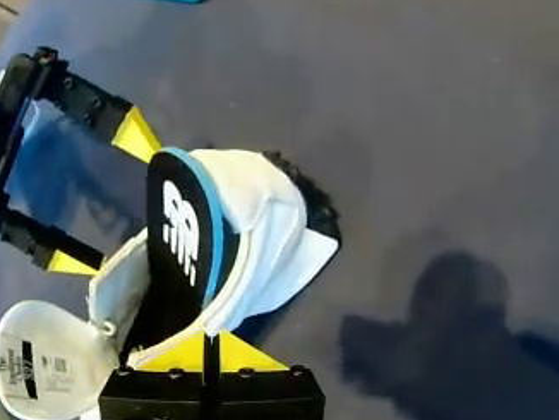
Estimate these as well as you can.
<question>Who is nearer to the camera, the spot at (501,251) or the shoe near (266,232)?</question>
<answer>That's the shoe near (266,232).</answer>
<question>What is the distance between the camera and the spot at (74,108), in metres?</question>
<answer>The camera is 0.169 metres from the spot at (74,108).</answer>
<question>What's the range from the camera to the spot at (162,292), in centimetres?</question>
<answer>It's roughly 21.3 centimetres from the lens.</answer>
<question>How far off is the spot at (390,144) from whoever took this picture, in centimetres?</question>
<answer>Its depth is about 25.9 centimetres.</answer>
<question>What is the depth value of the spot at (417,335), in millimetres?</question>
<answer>229 millimetres, roughly.</answer>
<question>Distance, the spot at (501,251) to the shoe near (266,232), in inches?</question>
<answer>I'd say 6.6 inches.</answer>
